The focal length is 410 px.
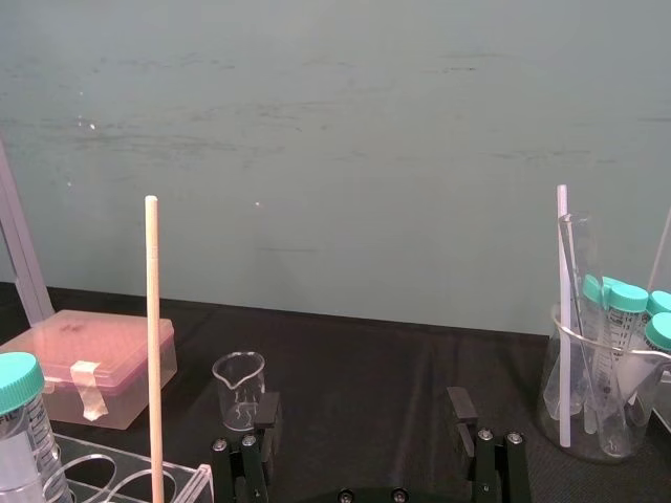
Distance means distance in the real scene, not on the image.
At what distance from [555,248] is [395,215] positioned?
26.8 centimetres

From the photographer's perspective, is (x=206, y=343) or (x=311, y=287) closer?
(x=206, y=343)

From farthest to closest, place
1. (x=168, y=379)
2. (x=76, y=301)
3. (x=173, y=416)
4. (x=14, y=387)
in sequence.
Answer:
(x=76, y=301) > (x=168, y=379) > (x=173, y=416) > (x=14, y=387)

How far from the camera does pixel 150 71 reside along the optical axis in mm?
712

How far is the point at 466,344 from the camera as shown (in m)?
0.435

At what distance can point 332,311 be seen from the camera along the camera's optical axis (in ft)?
2.658

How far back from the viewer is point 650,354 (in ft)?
0.832

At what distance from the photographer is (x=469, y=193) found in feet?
2.216

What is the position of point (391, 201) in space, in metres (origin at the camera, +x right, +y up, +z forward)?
(0.089, 0.097, 0.707)

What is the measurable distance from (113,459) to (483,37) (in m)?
0.660

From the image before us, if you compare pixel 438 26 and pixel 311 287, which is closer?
pixel 438 26

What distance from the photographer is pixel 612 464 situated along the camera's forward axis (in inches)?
11.50

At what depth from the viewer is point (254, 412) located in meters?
0.317

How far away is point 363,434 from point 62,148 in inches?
32.22

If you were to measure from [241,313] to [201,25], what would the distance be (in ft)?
1.608

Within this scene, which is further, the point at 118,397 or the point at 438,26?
the point at 438,26

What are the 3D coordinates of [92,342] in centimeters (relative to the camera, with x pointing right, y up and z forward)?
(-20.5, -7.0, 34.0)

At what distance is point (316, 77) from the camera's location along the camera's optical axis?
2.171 feet

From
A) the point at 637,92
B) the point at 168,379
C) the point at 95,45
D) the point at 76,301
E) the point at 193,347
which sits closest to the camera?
the point at 168,379

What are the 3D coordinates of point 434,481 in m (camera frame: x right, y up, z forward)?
(0.065, -0.153, 0.281)

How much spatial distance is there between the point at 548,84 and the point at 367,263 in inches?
15.77

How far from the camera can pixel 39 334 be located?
349 millimetres

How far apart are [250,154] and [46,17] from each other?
42.4cm
